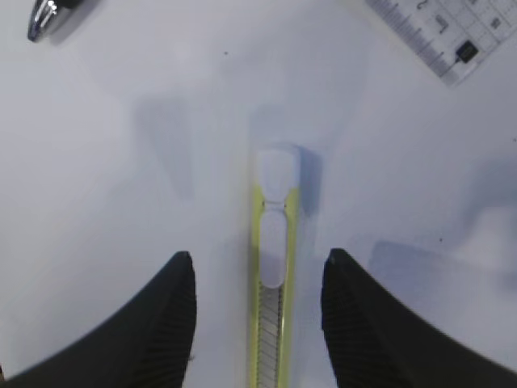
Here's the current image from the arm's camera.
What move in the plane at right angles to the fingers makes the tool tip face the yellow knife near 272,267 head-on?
Shift 6 mm to the right and 9 mm down.
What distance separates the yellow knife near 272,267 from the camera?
Around 132 mm.
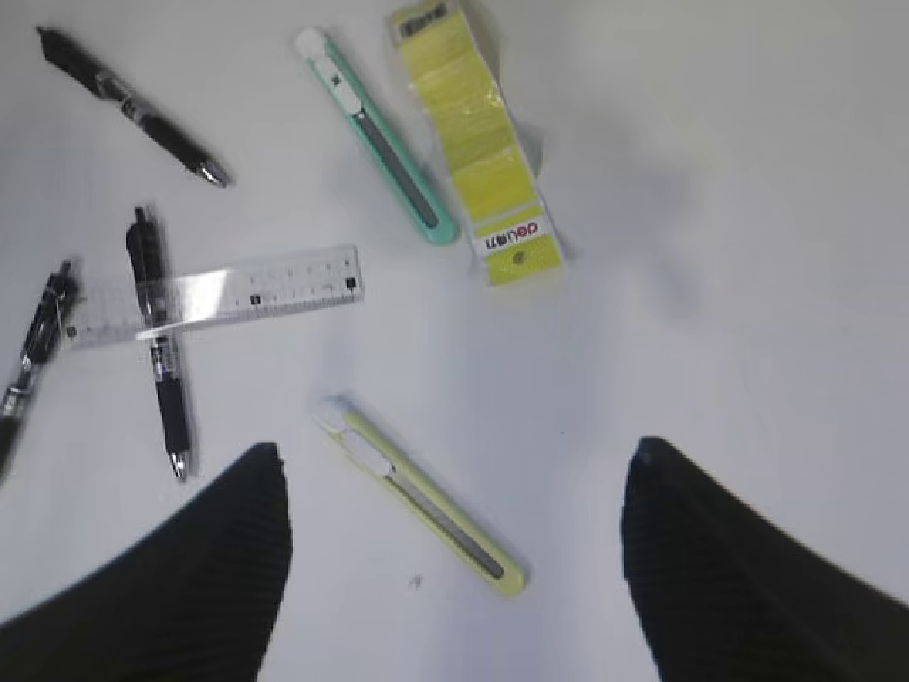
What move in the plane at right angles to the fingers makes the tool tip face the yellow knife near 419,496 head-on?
Shift 12 mm to the left and 143 mm down.
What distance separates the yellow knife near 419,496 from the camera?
Around 332 mm.
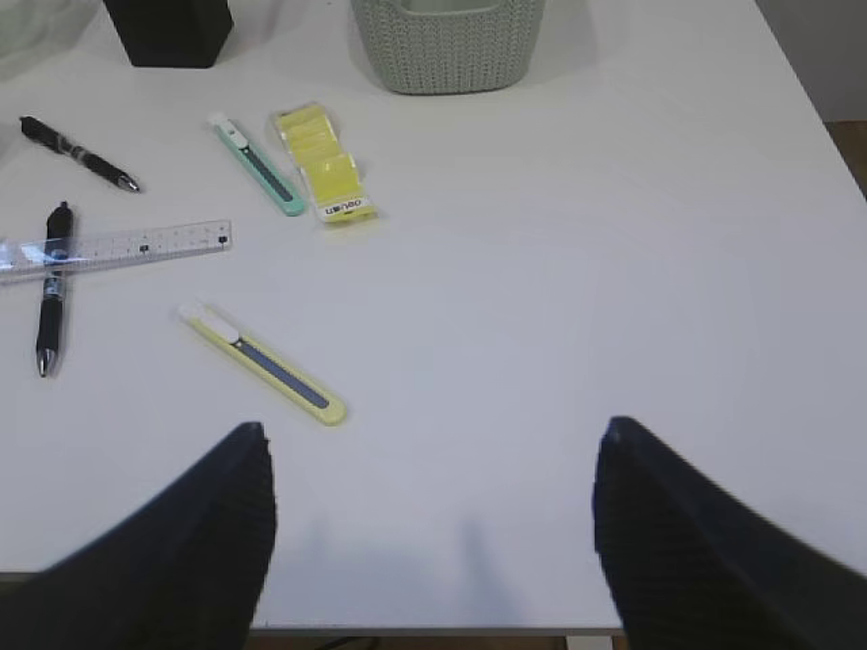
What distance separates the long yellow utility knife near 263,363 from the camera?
Around 381 mm.
